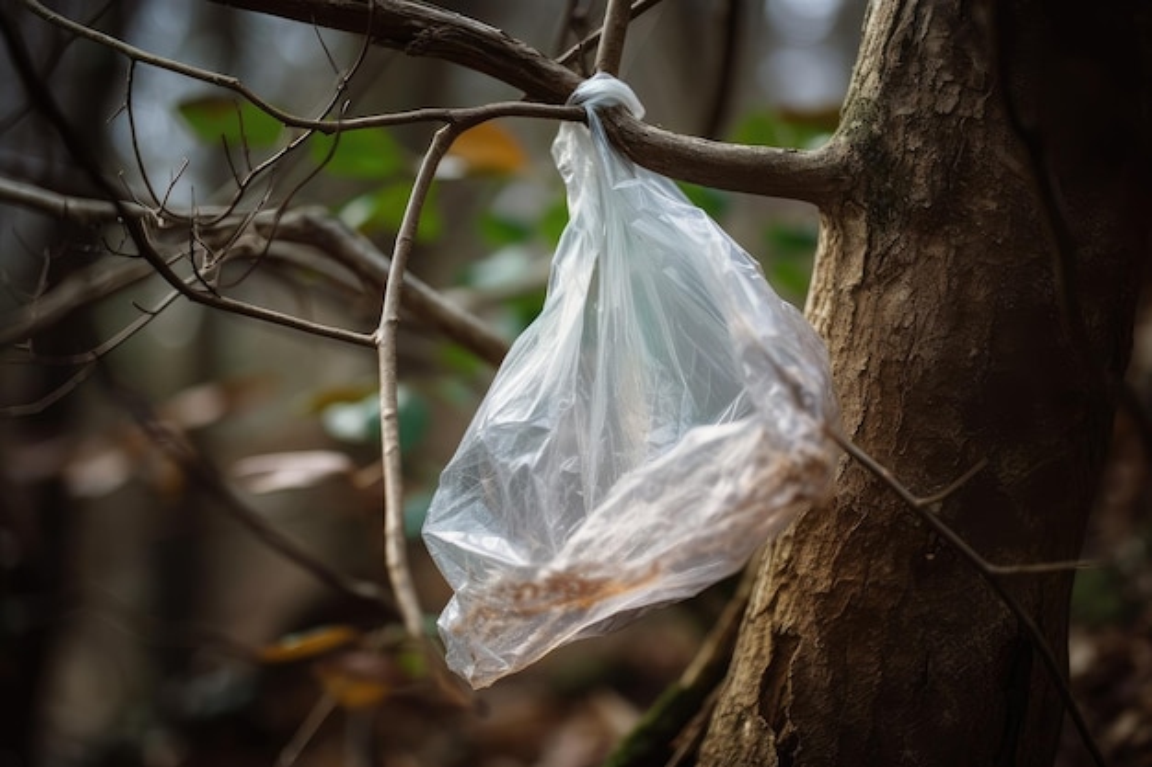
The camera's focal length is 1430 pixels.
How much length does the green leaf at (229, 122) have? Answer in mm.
~96 mm
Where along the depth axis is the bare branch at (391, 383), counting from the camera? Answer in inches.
~29.4 in
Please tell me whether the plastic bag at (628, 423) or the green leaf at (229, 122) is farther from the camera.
the green leaf
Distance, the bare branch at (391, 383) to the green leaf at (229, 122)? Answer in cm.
~69.0 cm
